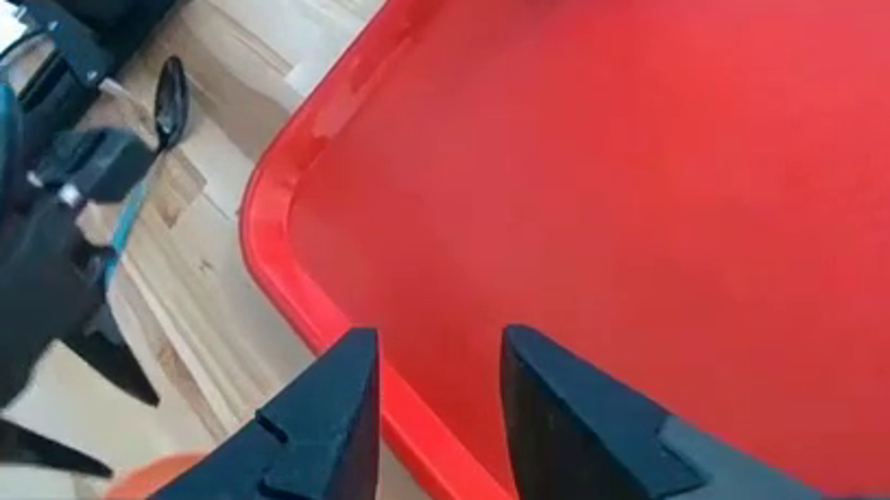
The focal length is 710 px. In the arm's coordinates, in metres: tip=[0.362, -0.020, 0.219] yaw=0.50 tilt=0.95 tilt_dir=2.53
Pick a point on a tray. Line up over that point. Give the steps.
Tray: at (699, 158)
Where the gripper would land: (705, 488)
Error right in the image ≈ 0.025 m
Error up in the image ≈ 0.145 m
Image right, in the arm's axes = (cos(yaw), sin(yaw)) = (cos(0.50), sin(0.50)) = (0.878, 0.479)
Image up, in the arm's axes = (-sin(yaw), cos(yaw)) = (-0.479, 0.878)
Move = error right × image right + error up × image up = 0.025 × (0.878, 0.479) + 0.145 × (-0.479, 0.878) = (-0.048, 0.139) m
New position = tip + move = (0.362, -0.020) + (-0.048, 0.139) = (0.314, 0.119) m
Distance to move = √((-0.048)² + 0.139²) = 0.147 m
Lined up already (within 0.02 m)? 0.147 ≥ 0.02, so no
